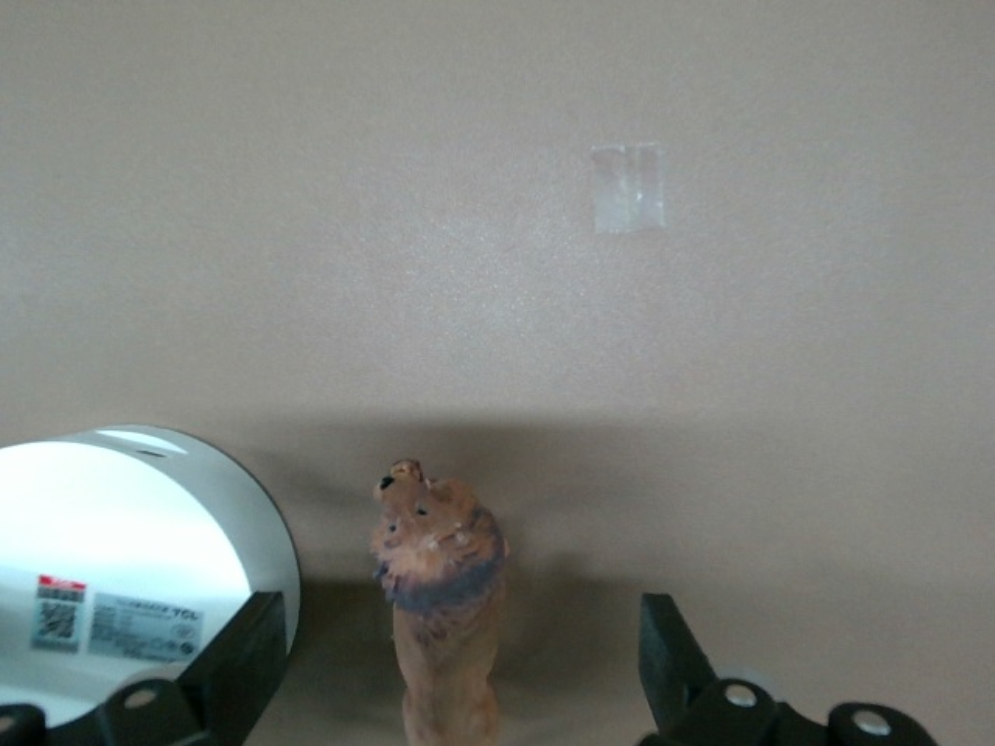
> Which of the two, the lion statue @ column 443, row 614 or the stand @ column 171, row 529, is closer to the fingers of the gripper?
The nearer one: the lion statue.
